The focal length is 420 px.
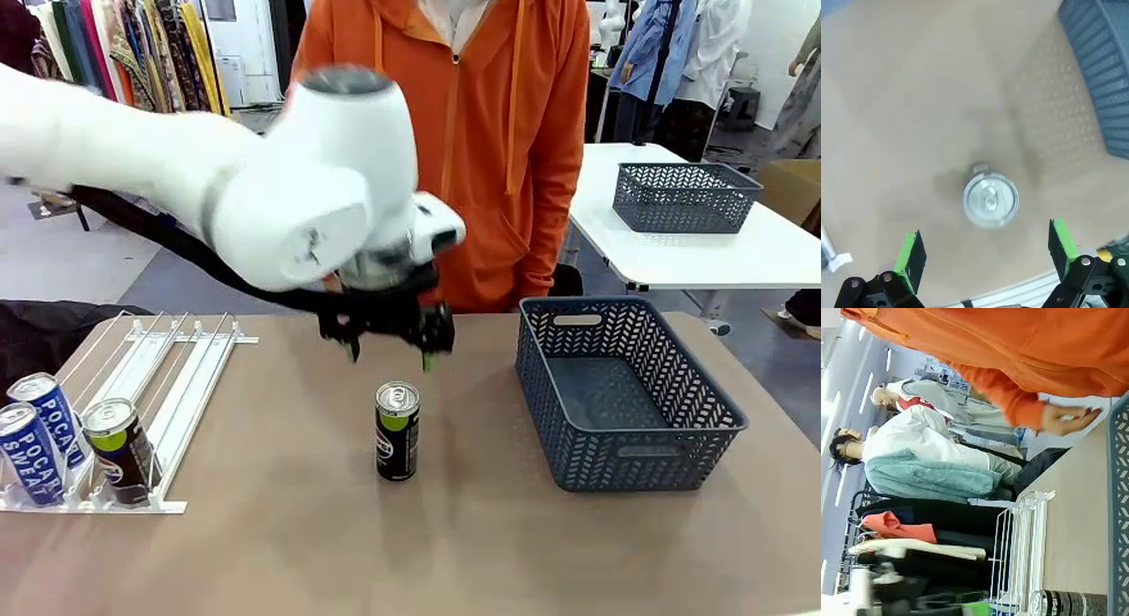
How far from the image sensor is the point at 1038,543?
42.03 inches

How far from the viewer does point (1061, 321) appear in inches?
22.45

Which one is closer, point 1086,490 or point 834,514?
point 1086,490

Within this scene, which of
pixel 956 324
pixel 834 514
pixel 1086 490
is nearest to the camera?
pixel 956 324

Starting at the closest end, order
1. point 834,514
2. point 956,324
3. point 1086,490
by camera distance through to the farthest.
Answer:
point 956,324 < point 1086,490 < point 834,514

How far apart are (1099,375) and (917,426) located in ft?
4.78

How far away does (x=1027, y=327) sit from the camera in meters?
0.58

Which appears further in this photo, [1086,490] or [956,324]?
[1086,490]

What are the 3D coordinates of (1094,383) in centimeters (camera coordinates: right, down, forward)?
(20.8, -14.0, 70.6)

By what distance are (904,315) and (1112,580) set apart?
1.640 ft

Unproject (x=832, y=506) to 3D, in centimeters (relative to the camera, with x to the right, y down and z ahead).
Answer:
(-183.2, 55.2, 514.5)

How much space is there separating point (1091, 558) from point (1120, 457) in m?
0.33

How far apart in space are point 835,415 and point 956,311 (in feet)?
15.52

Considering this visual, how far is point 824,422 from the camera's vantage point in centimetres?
469.8

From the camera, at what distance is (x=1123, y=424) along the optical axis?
1.728ft

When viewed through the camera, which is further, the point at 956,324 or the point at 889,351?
the point at 889,351

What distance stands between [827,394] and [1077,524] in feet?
14.39

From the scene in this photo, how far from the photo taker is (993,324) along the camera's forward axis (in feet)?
1.93

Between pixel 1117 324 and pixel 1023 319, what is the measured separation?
0.453 feet

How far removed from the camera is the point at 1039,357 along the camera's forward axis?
0.61 m

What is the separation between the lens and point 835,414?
16.346 feet

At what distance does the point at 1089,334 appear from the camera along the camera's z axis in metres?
0.57

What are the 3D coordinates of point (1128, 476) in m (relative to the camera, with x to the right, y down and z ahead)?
(0.193, 0.018, 0.502)
